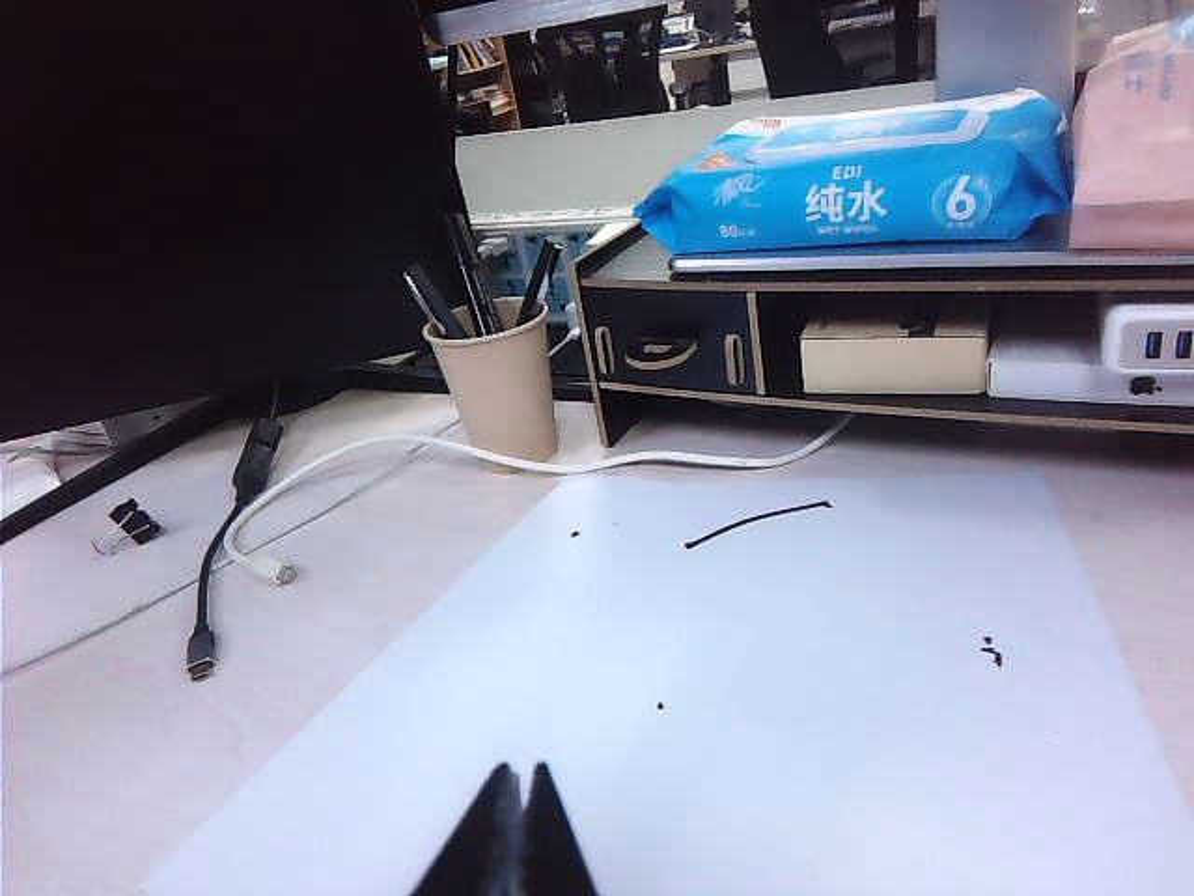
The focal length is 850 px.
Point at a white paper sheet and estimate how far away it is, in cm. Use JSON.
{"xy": [840, 745], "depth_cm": 30.1}
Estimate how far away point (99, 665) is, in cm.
41.8
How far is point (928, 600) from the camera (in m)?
0.361
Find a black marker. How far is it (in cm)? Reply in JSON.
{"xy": [549, 252], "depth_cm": 50.0}
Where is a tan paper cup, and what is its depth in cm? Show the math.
Position in the image: (499, 374)
Endpoints: (449, 385), (549, 376)
Size in pixels = √((549 − 449)² + (385 − 376)²) = 100 px
Physical size ≈ 6.0 cm
Distance from the camera = focal length × physical size ÷ size in pixels = 850 × 6.0 ÷ 100 = 51.0 cm
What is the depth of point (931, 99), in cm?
54.7
